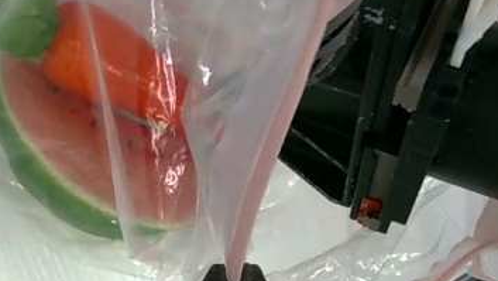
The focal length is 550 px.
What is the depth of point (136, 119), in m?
0.283
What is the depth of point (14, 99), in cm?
26.8
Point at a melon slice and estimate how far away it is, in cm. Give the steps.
Pixel: (50, 130)
Opposite edges: (60, 216), (106, 119)
Size in pixels = sqrt((106 - 60)**2 + (216 - 119)**2) = 107 px
Actual size ~ 5.7 cm
Distance = focal length * actual size / size in pixels = 550 * 5.7 / 107 = 29.3 cm
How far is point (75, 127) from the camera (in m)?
0.276
